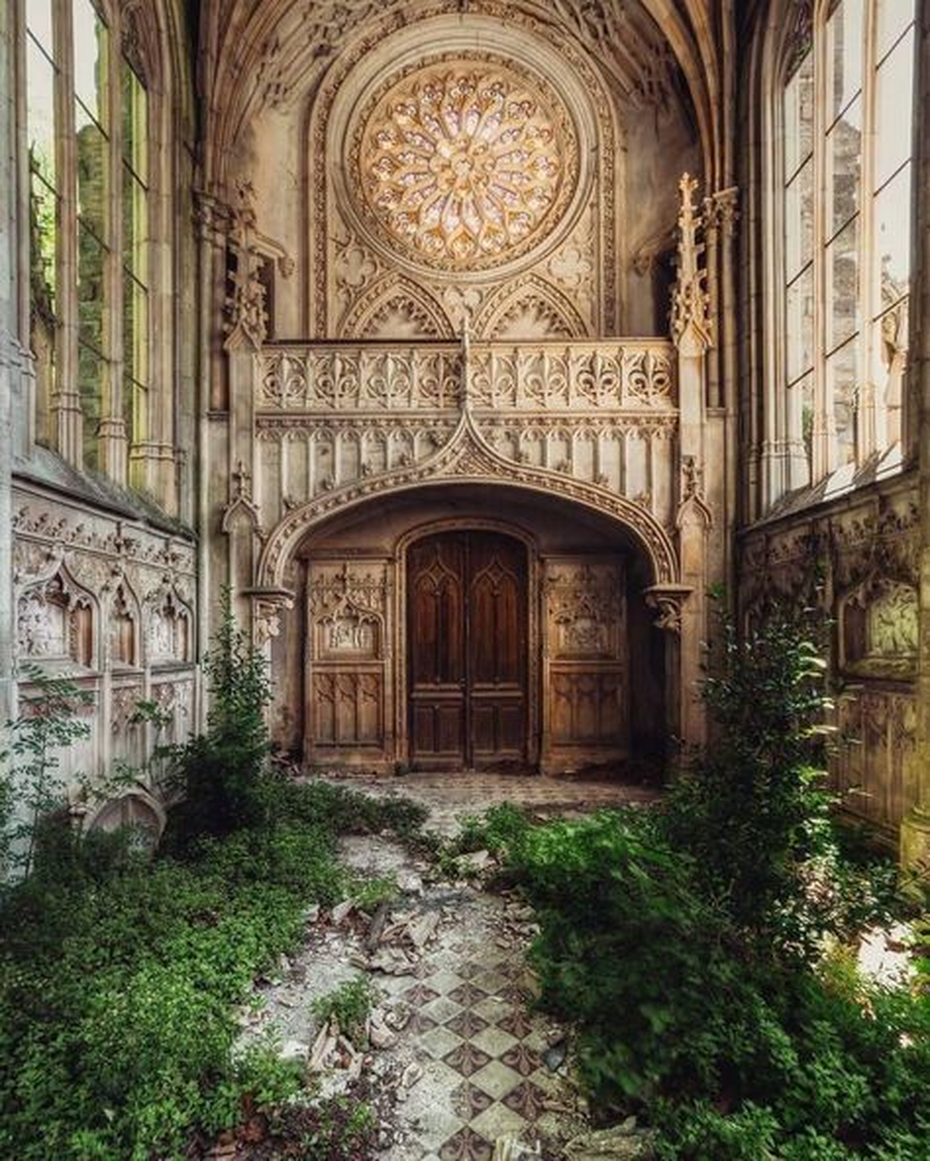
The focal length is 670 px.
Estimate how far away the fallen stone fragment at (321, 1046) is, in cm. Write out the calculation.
Edges: (336, 1021), (310, 1070)
True size: about 28.9 cm
Apparent size = sqrt((336 - 310)^2 + (1070 - 1021)^2) = 55 px
Distance from the camera = focal length * true size / apparent size = 670 * 28.9 / 55 = 352.1 cm
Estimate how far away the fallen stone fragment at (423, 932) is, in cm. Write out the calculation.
Edges: (437, 911), (411, 943)
True size: about 29.1 cm
Apparent size = sqrt((437 - 411)^2 + (943 - 911)^2) = 41 px
Distance from the camera = focal length * true size / apparent size = 670 * 29.1 / 41 = 475.5 cm
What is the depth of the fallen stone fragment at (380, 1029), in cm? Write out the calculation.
Edges: (379, 1014), (379, 1049)
True size: about 18.8 cm
Apparent size = 1049 - 1014 = 35 px
Distance from the camera = focal length * true size / apparent size = 670 * 18.8 / 35 = 359.9 cm
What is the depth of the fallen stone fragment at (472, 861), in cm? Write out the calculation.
Edges: (457, 866), (492, 859)
True size: about 31.2 cm
Apparent size = sqrt((492 - 457)^2 + (866 - 859)^2) = 36 px
Distance from the camera = focal length * true size / apparent size = 670 * 31.2 / 36 = 580.7 cm
